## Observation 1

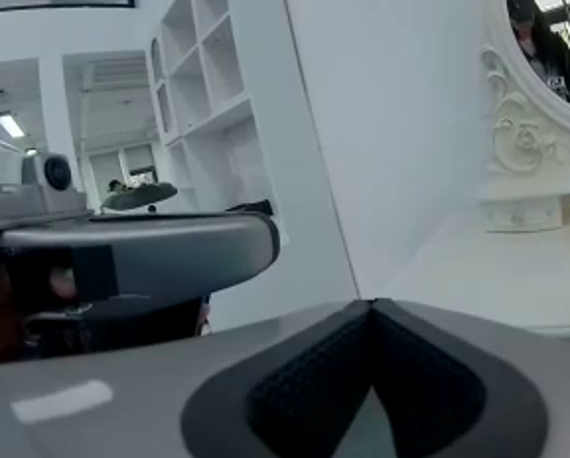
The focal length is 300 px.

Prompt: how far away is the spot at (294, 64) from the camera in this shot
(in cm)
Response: 99.3 centimeters

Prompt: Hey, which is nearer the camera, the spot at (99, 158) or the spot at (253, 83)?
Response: The spot at (253, 83)

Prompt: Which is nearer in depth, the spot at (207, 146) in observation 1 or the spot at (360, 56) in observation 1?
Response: The spot at (360, 56) in observation 1

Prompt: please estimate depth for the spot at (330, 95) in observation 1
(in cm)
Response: 96.0 centimeters

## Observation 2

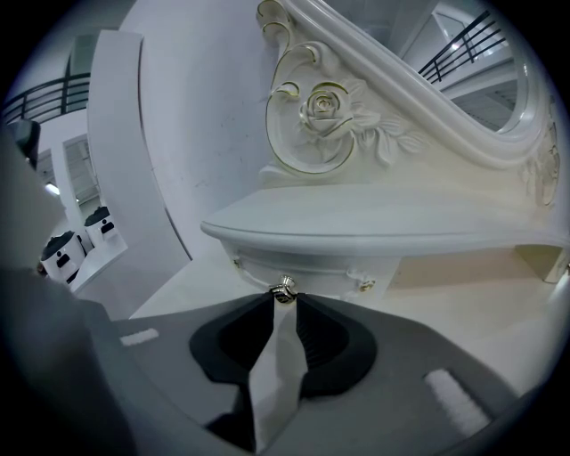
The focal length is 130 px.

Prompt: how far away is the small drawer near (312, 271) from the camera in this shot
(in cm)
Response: 10.7 centimeters

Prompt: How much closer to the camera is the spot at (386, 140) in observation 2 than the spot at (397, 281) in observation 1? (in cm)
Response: 43.8 centimeters

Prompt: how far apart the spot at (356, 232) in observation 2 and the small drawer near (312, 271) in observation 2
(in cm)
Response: 5.4 centimeters

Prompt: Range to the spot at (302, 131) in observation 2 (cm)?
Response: 15.6 centimeters

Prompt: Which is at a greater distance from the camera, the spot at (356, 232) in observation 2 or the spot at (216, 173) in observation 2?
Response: The spot at (216, 173) in observation 2

